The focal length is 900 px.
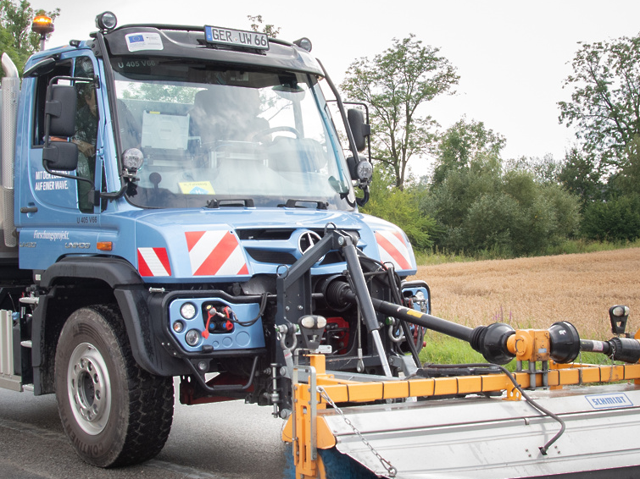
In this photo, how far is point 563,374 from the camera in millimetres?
5107

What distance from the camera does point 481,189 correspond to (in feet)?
189

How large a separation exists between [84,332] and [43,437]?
1.57 metres

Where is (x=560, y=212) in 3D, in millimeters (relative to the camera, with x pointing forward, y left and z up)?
(57559, -15069, 1698)

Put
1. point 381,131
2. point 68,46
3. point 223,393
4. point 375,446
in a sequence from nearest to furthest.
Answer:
1. point 375,446
2. point 223,393
3. point 68,46
4. point 381,131

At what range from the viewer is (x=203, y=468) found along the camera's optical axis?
19.7ft

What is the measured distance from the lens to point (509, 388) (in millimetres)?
4840

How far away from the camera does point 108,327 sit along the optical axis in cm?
576

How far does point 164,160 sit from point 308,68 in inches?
56.6

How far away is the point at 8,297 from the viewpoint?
7.37 m

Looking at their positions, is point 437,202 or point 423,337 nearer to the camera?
point 423,337

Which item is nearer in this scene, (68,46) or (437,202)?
(68,46)

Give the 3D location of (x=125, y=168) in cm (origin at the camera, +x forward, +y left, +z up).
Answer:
(580, 126, 46)

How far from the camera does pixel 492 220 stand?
2185 inches

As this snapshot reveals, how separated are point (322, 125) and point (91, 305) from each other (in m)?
2.14

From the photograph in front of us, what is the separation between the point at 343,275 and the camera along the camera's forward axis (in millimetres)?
5509

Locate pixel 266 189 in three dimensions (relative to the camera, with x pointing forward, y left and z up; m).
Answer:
(6.17, 0.37, 0.35)

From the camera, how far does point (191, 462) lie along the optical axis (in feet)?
20.2

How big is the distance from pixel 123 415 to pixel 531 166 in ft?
193

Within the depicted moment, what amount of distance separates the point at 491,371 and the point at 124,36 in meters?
3.29

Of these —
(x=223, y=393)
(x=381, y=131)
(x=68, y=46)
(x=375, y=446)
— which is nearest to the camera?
(x=375, y=446)

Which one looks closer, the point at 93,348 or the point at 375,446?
the point at 375,446

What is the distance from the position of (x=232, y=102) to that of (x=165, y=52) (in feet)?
1.91
